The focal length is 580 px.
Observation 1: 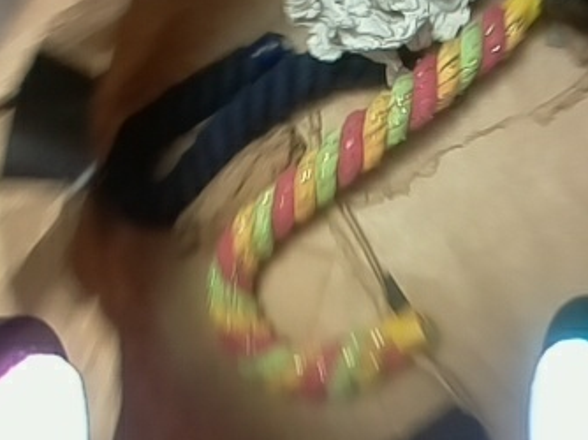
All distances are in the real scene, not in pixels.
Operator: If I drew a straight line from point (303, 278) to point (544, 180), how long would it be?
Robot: Roughly 94 mm.
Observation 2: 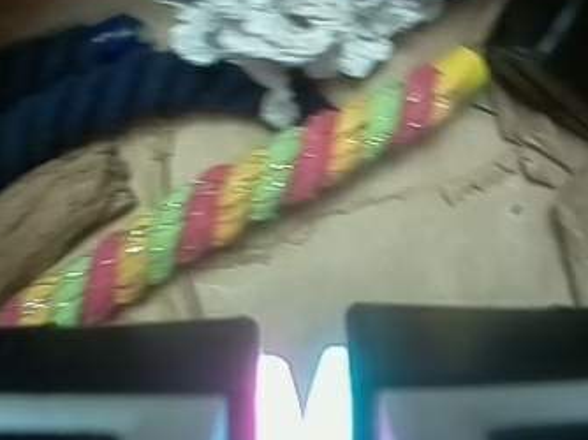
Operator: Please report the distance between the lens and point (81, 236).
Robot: I'd estimate 155 mm.
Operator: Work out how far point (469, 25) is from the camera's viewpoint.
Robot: Its depth is about 160 mm.
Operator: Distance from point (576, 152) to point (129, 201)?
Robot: About 128 mm apart.
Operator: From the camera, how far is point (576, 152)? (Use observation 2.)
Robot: Maybe 167 mm.
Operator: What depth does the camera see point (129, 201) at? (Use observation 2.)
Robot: Depth: 158 mm.
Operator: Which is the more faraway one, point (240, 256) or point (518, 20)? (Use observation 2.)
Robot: The more distant is point (240, 256).
